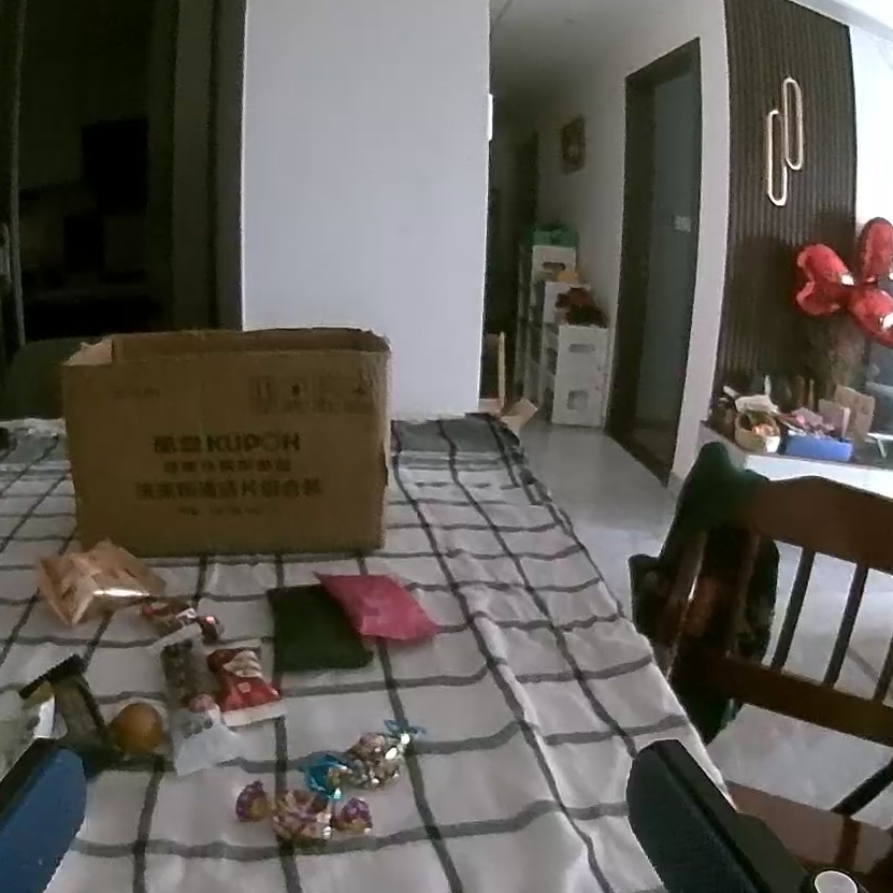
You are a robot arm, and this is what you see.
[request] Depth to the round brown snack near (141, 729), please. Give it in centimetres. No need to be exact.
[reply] The round brown snack near (141, 729) sits about 29 centimetres away.
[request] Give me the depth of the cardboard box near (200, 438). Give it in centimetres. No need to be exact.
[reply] Somewhere near 44 centimetres.
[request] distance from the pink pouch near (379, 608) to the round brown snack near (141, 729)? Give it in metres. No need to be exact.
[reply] I'd say 0.15 metres.
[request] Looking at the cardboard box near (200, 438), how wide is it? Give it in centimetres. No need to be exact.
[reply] I'd say 23 centimetres.
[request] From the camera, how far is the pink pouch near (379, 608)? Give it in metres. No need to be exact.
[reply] Close to 0.38 metres.
